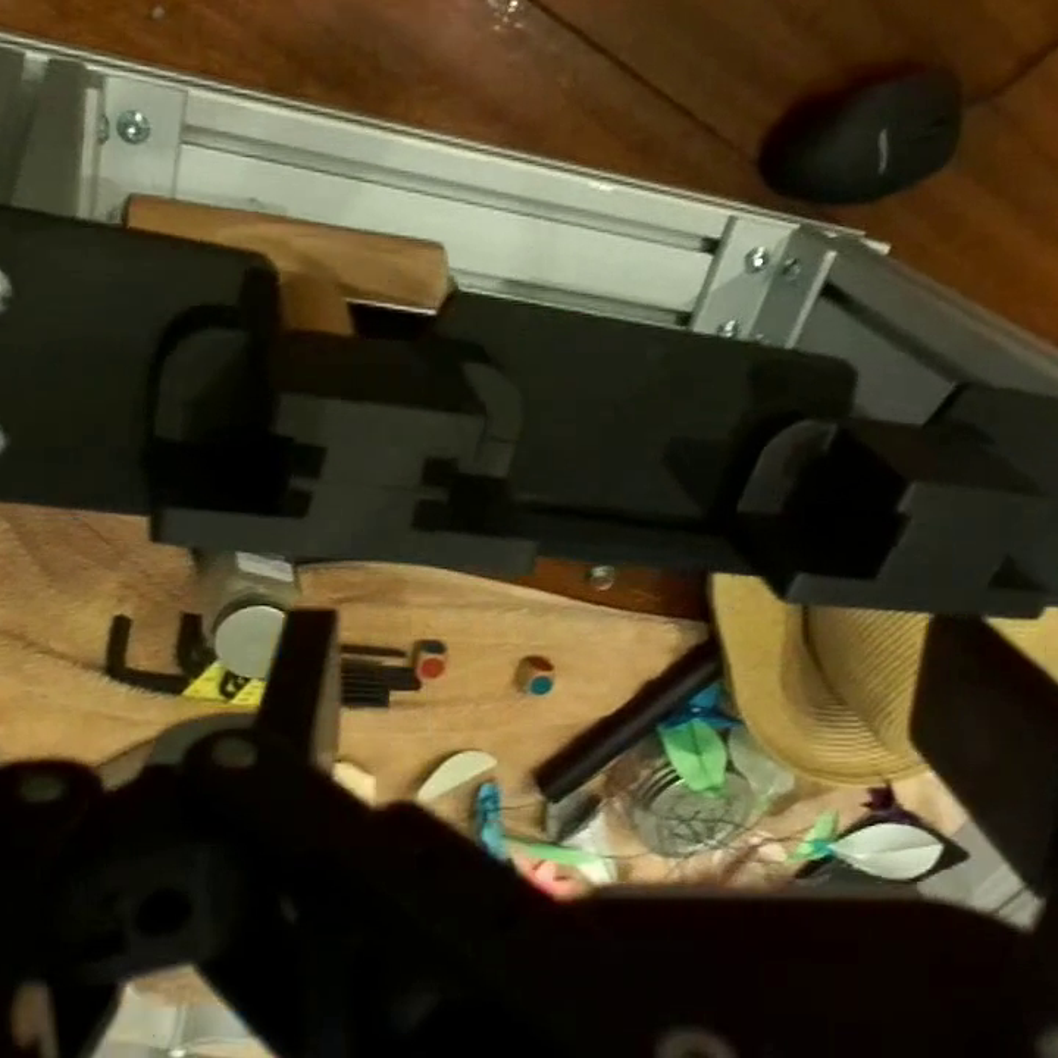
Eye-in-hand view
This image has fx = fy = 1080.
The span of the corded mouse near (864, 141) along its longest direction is 11 centimeters.
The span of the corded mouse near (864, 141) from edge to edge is 6 centimeters.
